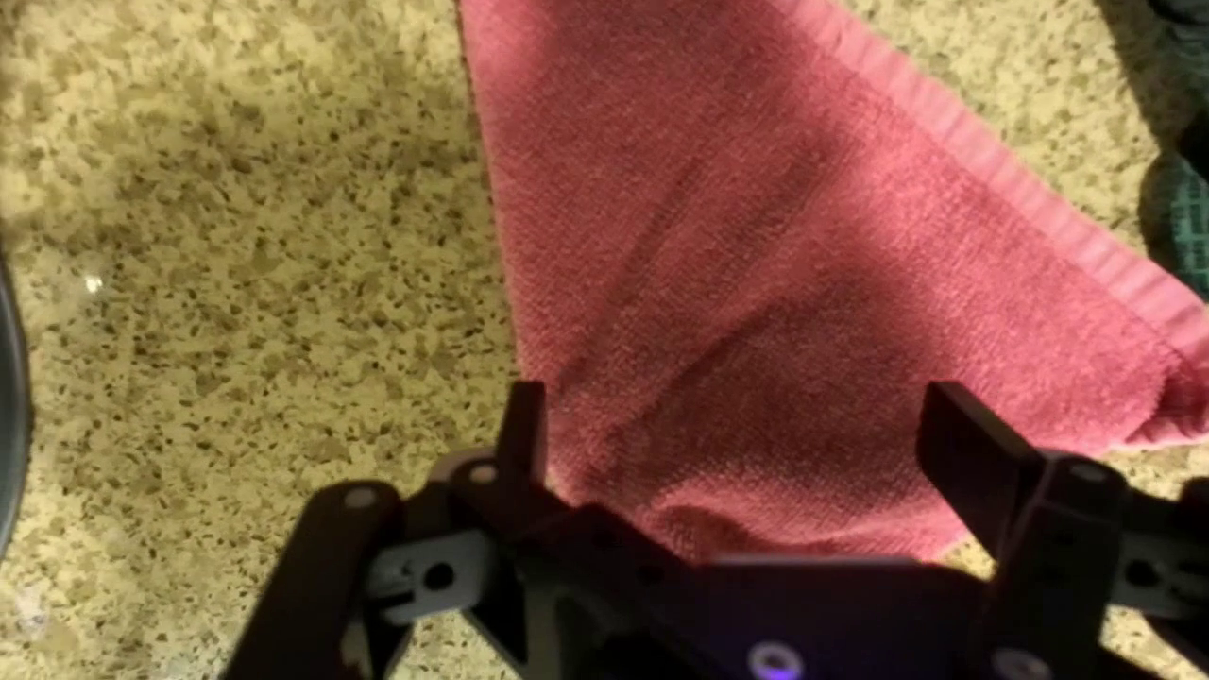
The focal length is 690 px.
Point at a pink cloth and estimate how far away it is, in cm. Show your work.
Pixel: (791, 248)
Edges: (507, 278), (1170, 278)
Apparent span = 1170 - 507 = 663 px
Actual span ≈ 18.9 cm
Distance = focal length × actual span / apparent span = 690 × 18.9 / 663 = 19.7 cm
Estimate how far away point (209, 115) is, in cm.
18.5
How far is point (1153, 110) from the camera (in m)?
0.20
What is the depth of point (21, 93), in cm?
18.1
